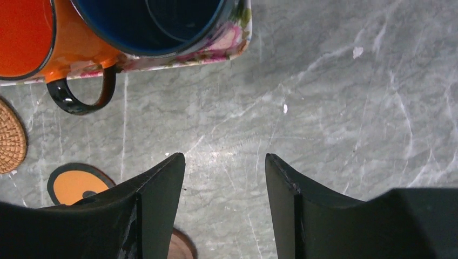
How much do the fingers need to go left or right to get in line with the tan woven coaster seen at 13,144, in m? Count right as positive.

-0.243

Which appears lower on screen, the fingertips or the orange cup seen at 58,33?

the fingertips

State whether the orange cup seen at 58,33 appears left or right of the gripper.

left

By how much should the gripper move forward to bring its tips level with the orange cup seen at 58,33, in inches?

1.6

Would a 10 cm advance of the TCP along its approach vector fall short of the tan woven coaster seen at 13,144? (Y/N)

N

